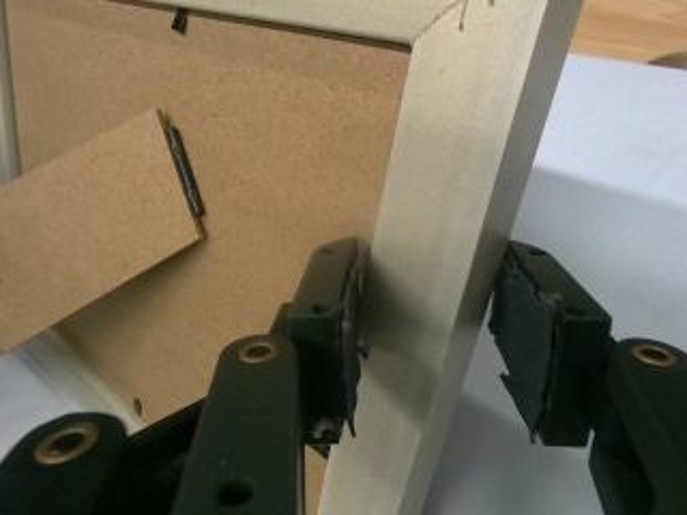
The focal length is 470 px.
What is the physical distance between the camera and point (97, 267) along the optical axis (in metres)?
0.181

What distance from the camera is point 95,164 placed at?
0.591 ft

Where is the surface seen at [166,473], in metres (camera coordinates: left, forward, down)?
(0.024, 0.064, 0.029)

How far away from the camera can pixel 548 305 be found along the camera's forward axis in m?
0.074

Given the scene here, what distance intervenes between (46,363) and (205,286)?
14.5 cm

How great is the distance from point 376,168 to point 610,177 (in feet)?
0.528

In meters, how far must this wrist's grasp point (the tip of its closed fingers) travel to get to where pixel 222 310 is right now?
0.087

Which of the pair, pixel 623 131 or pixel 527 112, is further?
pixel 623 131

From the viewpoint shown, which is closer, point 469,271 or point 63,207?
point 469,271

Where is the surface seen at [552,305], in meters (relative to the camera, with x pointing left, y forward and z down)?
(-0.034, 0.074, 0.008)

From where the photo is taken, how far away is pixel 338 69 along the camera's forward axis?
112 mm

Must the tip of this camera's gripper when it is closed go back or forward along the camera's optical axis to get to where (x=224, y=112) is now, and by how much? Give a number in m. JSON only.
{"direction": "forward", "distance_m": 0.049}

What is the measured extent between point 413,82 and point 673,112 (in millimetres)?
204

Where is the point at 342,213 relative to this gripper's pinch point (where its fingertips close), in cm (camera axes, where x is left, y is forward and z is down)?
(1.8, 0.8, -1.8)

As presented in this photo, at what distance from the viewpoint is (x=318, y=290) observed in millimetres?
81

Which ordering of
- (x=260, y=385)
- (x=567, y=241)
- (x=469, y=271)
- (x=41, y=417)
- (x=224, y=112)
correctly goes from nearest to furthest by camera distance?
(x=260, y=385)
(x=469, y=271)
(x=224, y=112)
(x=567, y=241)
(x=41, y=417)

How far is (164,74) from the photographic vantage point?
0.179 metres

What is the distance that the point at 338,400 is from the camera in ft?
0.248

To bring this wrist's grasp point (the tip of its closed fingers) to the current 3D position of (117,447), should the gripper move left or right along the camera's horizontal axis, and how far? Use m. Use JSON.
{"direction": "left", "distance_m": 0.045}

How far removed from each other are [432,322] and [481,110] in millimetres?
41

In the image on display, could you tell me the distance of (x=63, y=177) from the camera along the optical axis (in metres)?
0.181

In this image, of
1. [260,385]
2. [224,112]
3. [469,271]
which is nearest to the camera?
[260,385]

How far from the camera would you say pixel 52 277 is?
0.183 metres

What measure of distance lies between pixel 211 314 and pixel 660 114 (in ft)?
0.760

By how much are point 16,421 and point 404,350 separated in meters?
0.250

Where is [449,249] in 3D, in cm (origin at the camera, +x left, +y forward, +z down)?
(-2.0, 8.7, -0.1)

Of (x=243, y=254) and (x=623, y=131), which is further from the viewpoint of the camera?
(x=623, y=131)
